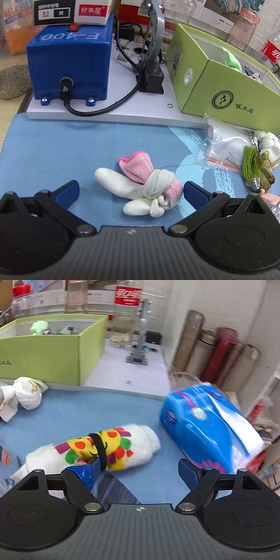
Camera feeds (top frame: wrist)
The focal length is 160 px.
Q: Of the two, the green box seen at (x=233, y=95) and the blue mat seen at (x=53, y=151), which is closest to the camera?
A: blue mat
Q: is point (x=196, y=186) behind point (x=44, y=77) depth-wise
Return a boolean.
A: False
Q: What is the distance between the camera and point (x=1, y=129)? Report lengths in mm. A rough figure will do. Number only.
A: 158
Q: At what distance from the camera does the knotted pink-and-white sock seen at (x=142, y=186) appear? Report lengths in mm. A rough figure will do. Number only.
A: 139
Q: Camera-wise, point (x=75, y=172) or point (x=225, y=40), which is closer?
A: point (x=75, y=172)
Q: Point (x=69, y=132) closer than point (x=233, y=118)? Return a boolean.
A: True
